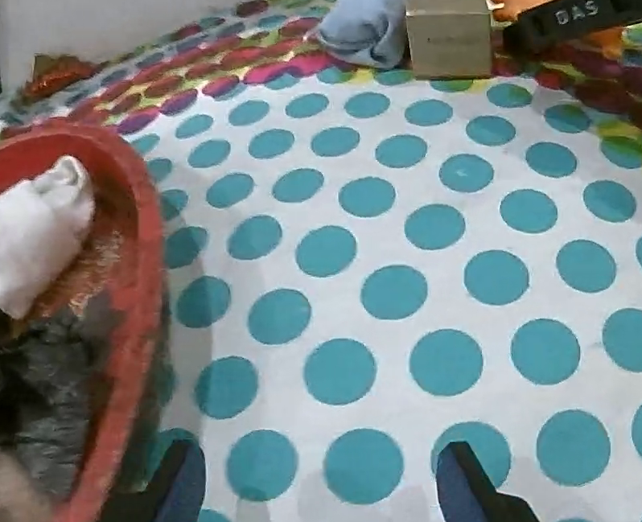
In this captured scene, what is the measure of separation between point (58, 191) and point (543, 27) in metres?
0.239

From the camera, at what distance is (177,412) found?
167 mm

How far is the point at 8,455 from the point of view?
0.551 ft

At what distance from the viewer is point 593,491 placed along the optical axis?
118 millimetres

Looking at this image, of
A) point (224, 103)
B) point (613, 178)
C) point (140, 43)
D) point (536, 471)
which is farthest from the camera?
point (140, 43)

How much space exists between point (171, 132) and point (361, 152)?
12.4 centimetres

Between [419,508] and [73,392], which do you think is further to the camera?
[73,392]

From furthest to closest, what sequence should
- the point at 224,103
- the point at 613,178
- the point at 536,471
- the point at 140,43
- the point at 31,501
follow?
the point at 140,43, the point at 224,103, the point at 613,178, the point at 31,501, the point at 536,471

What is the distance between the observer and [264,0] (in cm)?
38.7

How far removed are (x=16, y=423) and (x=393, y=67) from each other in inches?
10.41

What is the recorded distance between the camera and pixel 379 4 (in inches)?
9.95

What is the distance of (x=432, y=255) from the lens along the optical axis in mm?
185

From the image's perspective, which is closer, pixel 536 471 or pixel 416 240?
pixel 536 471

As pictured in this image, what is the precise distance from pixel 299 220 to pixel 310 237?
12 mm

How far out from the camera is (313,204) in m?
0.216

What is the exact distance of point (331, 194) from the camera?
0.218 m

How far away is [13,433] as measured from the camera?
15.3cm

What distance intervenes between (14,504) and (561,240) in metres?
0.242

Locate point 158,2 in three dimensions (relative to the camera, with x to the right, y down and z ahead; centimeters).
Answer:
(-14.3, -23.5, 38.2)

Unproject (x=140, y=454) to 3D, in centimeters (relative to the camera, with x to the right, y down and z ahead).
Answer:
(-6.5, 6.8, 15.8)

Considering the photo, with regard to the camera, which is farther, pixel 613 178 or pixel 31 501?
pixel 613 178

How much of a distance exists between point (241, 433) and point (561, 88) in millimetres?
234

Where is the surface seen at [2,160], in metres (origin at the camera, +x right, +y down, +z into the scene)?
(-0.207, -0.072, 0.271)
